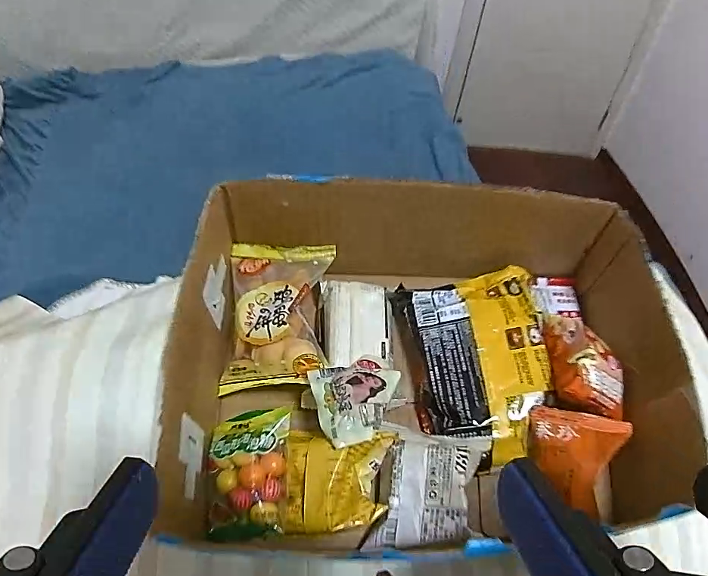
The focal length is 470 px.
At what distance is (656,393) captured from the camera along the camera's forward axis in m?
0.28

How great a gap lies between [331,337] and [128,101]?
1117mm

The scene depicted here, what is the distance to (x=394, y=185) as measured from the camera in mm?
345

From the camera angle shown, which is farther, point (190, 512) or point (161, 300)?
point (161, 300)

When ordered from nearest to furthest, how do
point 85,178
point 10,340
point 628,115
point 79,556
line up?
point 79,556 < point 10,340 < point 85,178 < point 628,115

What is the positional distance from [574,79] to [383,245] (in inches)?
66.24

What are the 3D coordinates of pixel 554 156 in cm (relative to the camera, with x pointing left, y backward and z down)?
(-87.6, -185.9, -59.2)

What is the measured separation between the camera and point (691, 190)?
145.3 centimetres

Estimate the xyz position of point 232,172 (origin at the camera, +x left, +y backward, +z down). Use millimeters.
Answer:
(262, -978, -258)

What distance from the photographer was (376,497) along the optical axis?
11.53 inches

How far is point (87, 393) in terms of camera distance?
0.32 meters

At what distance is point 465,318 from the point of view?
358 mm

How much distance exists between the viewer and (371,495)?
29.3 centimetres

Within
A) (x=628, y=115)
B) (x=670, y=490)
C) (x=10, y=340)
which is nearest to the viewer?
(x=670, y=490)

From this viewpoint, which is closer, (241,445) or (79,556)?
(79,556)

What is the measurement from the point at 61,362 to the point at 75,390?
3.1 cm

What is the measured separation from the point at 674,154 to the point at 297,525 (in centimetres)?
194.1

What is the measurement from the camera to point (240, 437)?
0.989ft

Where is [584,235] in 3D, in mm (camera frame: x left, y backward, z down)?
(-197, -364, -49)

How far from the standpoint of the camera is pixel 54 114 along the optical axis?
107.1 centimetres

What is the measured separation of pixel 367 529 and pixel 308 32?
1.39 meters

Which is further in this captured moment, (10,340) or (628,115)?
(628,115)

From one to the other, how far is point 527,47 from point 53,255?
1.63 meters
